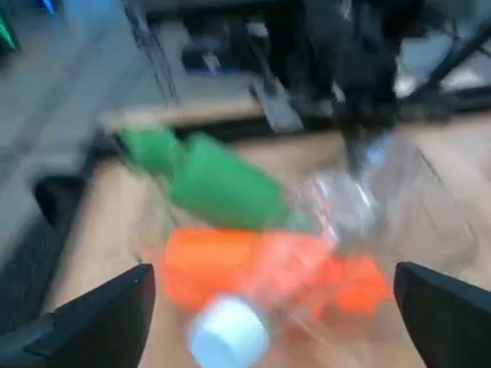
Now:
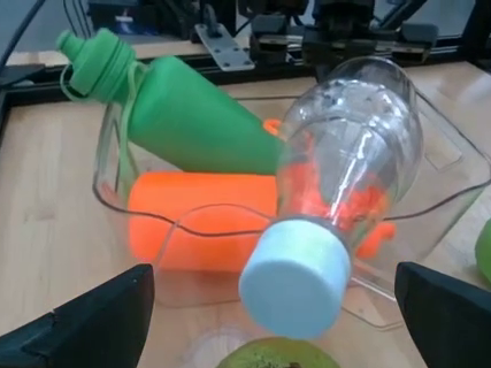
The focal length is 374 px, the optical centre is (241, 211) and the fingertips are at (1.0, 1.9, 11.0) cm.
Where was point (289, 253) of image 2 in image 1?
[215, 329]
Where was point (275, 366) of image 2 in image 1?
out of view
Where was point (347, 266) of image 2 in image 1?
[265, 340]
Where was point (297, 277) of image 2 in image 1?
[219, 346]
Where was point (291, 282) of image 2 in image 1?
[216, 348]
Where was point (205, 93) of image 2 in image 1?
[232, 172]
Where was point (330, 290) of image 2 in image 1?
[239, 359]
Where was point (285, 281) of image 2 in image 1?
[213, 346]
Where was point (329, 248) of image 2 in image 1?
[247, 328]
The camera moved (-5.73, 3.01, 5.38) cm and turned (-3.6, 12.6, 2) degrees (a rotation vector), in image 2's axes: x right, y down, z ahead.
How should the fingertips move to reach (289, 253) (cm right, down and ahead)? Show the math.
In image 1: (215, 329)
Lens distortion: small
With the camera's turn undone = (215, 329) rotated by (3.6, -12.6, -2) degrees = (135, 310)
Parallax in x = 135 - 289 = -154 px
Pixels from centre = 135 - 241 = -106 px
Depth = (focal length * move right - pixels from centre * move ahead) / parallax = (374 * (-5.73) - (-106) * 5.38) / (-154) = (-2143.02 - (-570.28)) / (-154) = -1572.74 / (-154) = 10.2 cm
Right of the camera = (x - centre x) * depth / focal length = (289 - 241) * 10.2 / 374 = 1.3 cm
Down from the camera = (y - centre y) * depth / focal length = (253 - 211) * 10.2 / 374 = 1.1 cm
Offset = (right, down, depth) - fingertips = (1.3, 1.1, 10.2) - (1.0, 1.9, 11.0) = (0.3, -0.8, -0.8) cm
Between the fingers? yes
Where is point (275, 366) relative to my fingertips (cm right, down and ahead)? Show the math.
In image 1: out of view, so can't triangulate
Depth ≈ 15.1 cm
Right of the camera = (x - centre x) * depth / focal length = (275 - 241) * 15.1 / 374 = 1.4 cm
Down from the camera = (y - centre y) * depth / focal length = (366 - 211) * 15.1 / 374 = 6.3 cm
Offset = (right, down, depth) - fingertips = (1.4, 6.3, 15.1) - (1.0, 1.9, 11.0) = (0.4, 4.4, 4.1) cm
Between the fingers? no
